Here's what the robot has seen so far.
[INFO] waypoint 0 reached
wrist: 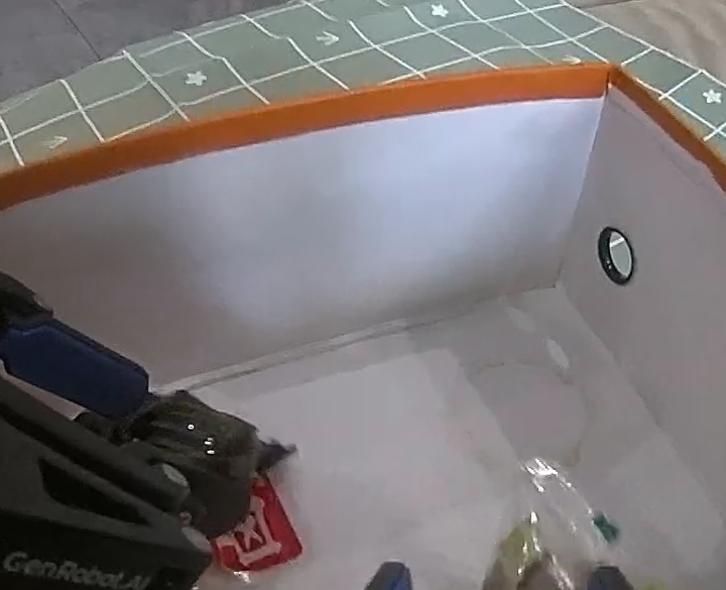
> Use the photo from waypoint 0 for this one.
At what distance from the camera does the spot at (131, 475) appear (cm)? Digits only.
13.4
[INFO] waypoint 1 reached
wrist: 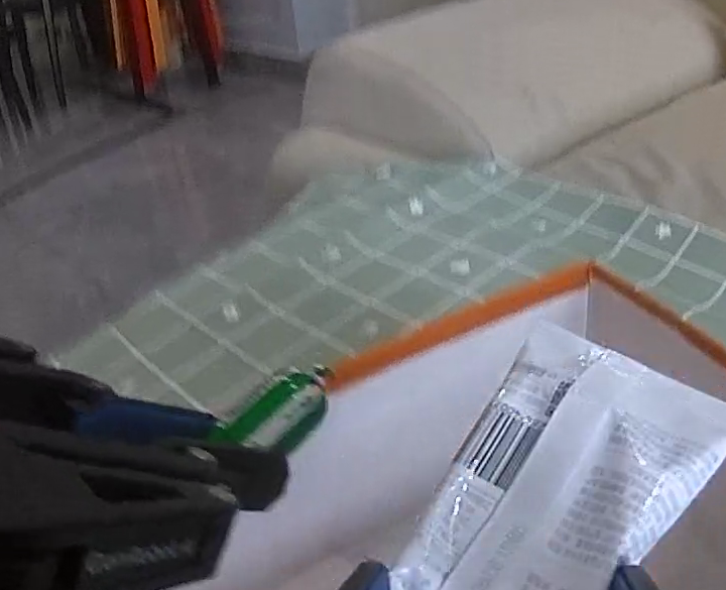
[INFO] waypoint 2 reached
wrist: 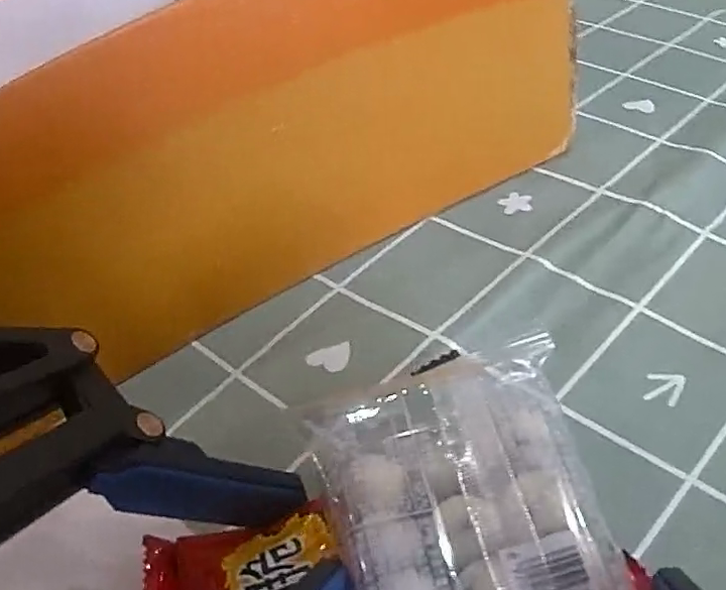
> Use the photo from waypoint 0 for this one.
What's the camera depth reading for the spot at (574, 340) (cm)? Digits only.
30.6
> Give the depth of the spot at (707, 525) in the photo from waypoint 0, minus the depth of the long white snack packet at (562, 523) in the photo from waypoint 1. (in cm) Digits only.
10.1
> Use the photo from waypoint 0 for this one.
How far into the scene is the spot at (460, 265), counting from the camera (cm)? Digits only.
30.2
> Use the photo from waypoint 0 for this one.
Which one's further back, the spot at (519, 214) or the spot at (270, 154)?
spot at (519, 214)
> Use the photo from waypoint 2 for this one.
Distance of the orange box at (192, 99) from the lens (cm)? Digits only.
22.2
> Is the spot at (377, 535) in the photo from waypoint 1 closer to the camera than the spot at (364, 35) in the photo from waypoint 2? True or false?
false
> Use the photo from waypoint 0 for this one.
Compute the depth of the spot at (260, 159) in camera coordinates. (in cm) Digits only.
23.5
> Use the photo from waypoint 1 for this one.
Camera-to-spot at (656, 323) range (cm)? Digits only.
31.8
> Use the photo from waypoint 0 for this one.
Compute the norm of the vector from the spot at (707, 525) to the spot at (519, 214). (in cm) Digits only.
13.9
